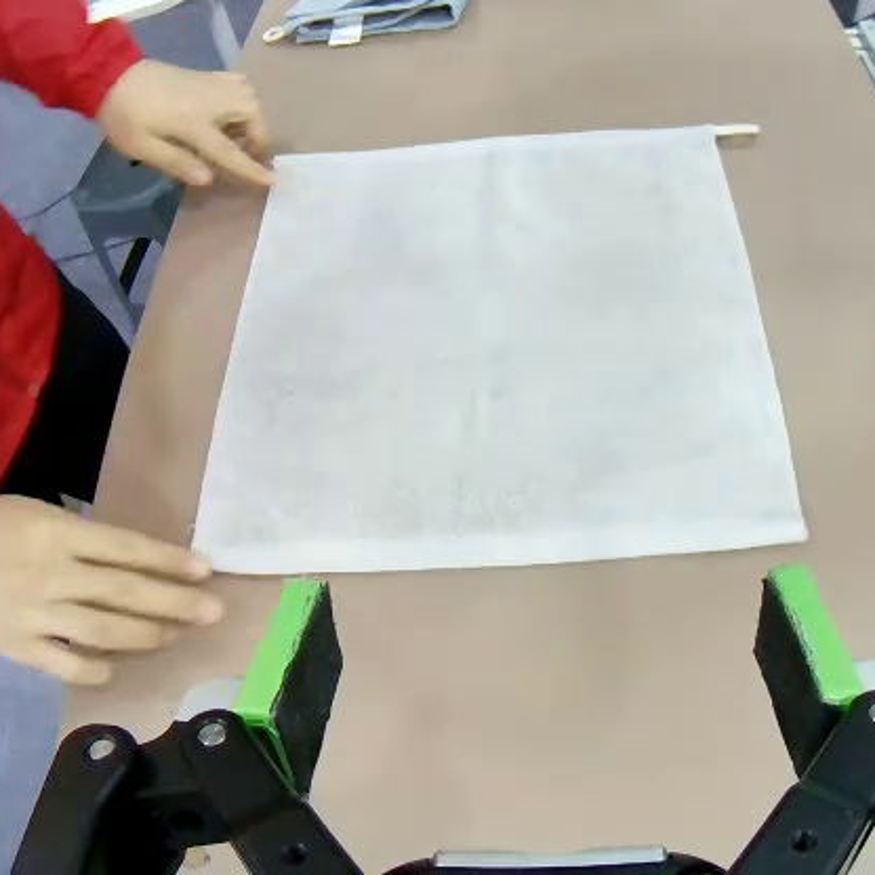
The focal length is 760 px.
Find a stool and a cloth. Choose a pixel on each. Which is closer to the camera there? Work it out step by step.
Stool: at (125, 200), depth ≈ 122.3 cm
Cloth: at (499, 354), depth ≈ 47.4 cm
Comparison: 47.4 < 122.3
Answer: cloth
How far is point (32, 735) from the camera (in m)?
1.14
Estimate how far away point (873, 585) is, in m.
0.39
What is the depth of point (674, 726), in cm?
35.7
